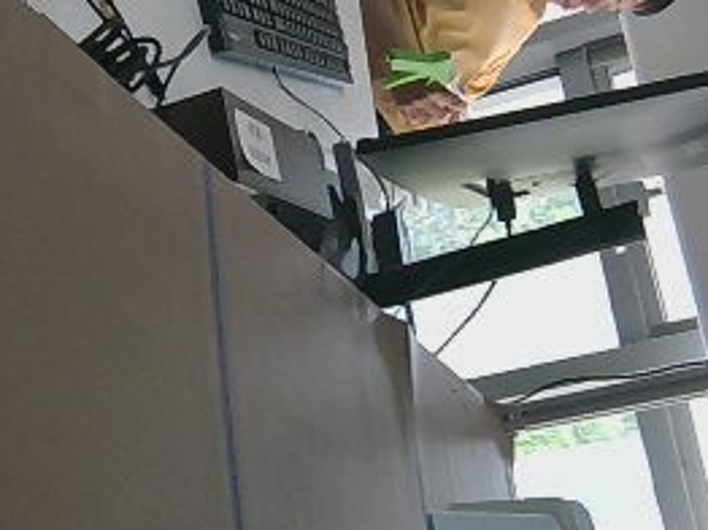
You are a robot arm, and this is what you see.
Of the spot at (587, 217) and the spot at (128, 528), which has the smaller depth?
the spot at (128, 528)
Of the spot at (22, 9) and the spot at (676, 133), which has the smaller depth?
the spot at (22, 9)
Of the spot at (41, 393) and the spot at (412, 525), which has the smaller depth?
the spot at (41, 393)
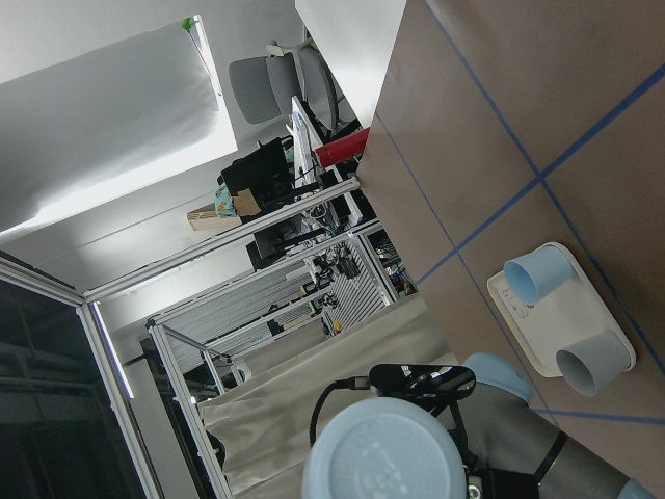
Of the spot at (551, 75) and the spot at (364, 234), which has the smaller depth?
the spot at (551, 75)
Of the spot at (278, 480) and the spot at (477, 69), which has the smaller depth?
the spot at (477, 69)
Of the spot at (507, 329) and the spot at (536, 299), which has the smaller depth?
the spot at (536, 299)
